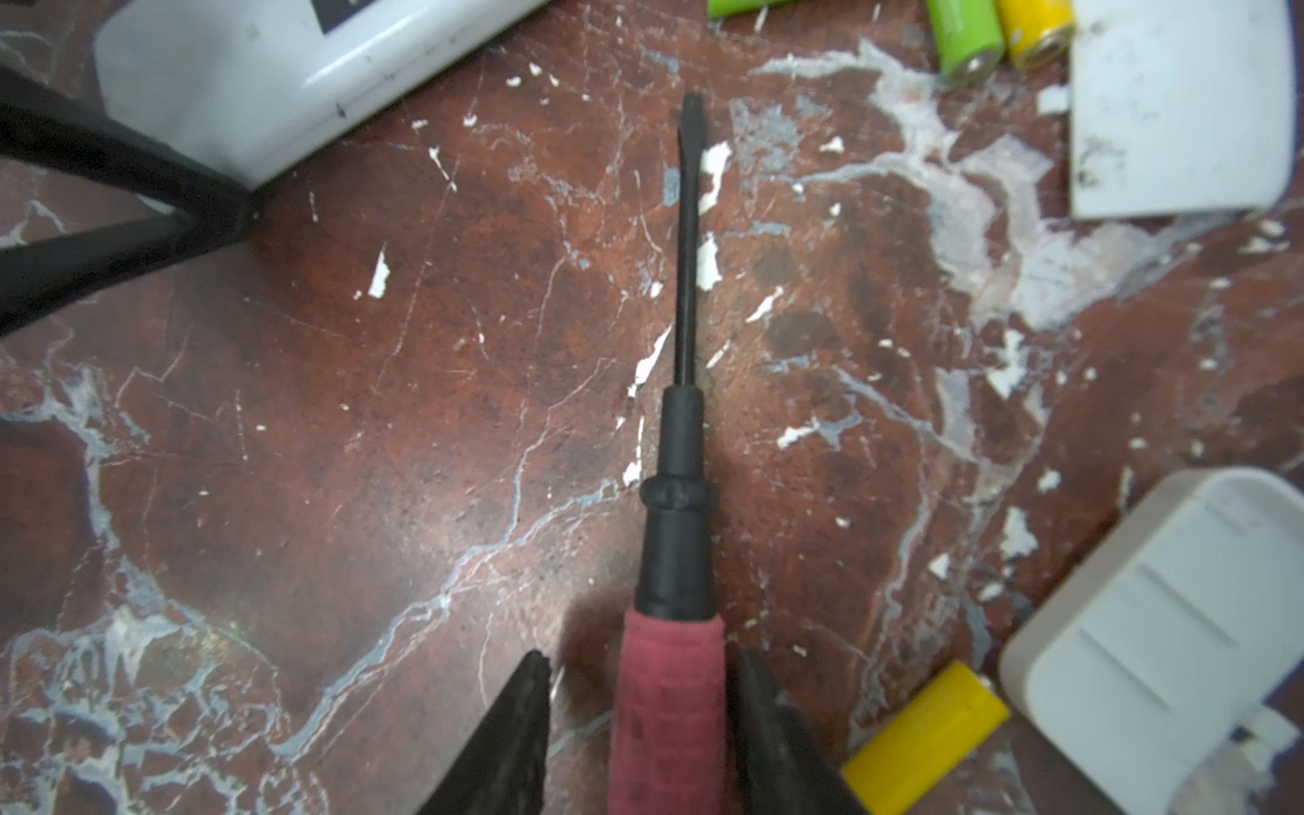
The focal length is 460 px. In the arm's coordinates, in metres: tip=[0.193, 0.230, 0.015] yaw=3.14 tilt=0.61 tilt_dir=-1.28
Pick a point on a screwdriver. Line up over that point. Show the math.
Screwdriver: pixel (667, 725)
Going straight down, the gripper lands at: (630, 673)
Gap right in the picture ≈ 0.009 m
Gap up in the picture ≈ -0.003 m
Picture right, in the arm's axes = (cos(yaw), sin(yaw)) = (cos(3.14), sin(3.14)) = (-1.000, 0.002)
Picture up, in the arm's axes = (-sin(yaw), cos(yaw)) = (-0.002, -1.000)
Move = gap right * picture right + gap up * picture up = 0.009 * (-1.000, 0.002) + (-0.003) * (-0.002, -1.000) = (-0.009, 0.003) m
New position = tip + move = (0.193, 0.230) + (-0.009, 0.003) = (0.184, 0.233) m
Distance to move = sqrt((-0.009)^2 + 0.003^2) = 0.009 m
Already lined up (within 0.02 m)? 0.009 < 0.02, so yes
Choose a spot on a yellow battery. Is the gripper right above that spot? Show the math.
Yellow battery: pixel (957, 711)
Going straight down, the gripper lands at: (630, 673)
Gap right in the picture ≈ 0.060 m
Gap up in the picture ≈ -0.002 m
Picture right, in the arm's axes = (cos(yaw), sin(yaw)) = (cos(3.14), sin(3.14)) = (-1.000, 0.002)
Picture up, in the arm's axes = (-sin(yaw), cos(yaw)) = (-0.002, -1.000)
Move = gap right * picture right + gap up * picture up = 0.060 * (-1.000, 0.002) + (-0.002) * (-0.002, -1.000) = (-0.060, 0.002) m
New position = tip + move = (0.193, 0.230) + (-0.060, 0.002) = (0.133, 0.232) m
Distance to move = sqrt((-0.060)^2 + 0.002^2) = 0.060 m
Lined up (within 0.02 m)? 0.060 >= 0.02, so no
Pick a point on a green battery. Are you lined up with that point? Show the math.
Green battery: pixel (975, 26)
Going straight down, the gripper lands at: (630, 673)
Gap right in the picture ≈ 0.072 m
Gap up in the picture ≈ 0.121 m
Picture right, in the arm's axes = (cos(yaw), sin(yaw)) = (cos(3.14), sin(3.14)) = (-1.000, 0.002)
Picture up, in the arm's axes = (-sin(yaw), cos(yaw)) = (-0.002, -1.000)
Move = gap right * picture right + gap up * picture up = 0.072 * (-1.000, 0.002) + 0.121 * (-0.002, -1.000) = (-0.072, -0.121) m
New position = tip + move = (0.193, 0.230) + (-0.072, -0.121) = (0.121, 0.109) m
Distance to move = sqrt((-0.072)^2 + (-0.121)^2) = 0.141 m
Lined up (within 0.02 m)? 0.141 >= 0.02, so no
